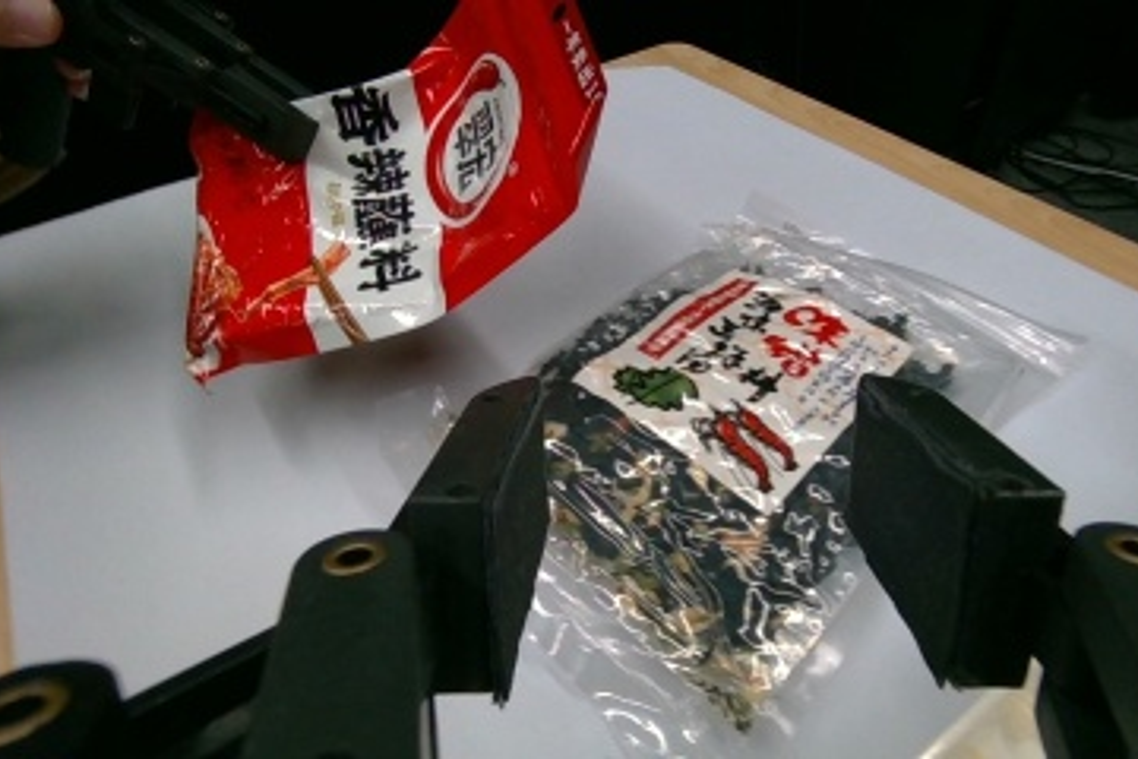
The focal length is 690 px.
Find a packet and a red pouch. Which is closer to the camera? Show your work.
Packet: pixel (703, 567), depth ≈ 23.7 cm
Red pouch: pixel (355, 238), depth ≈ 29.0 cm
Depths: 23.7 < 29.0
Closer: packet
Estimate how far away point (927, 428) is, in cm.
8.5
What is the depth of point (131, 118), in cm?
29.0
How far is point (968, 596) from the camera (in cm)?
7.5
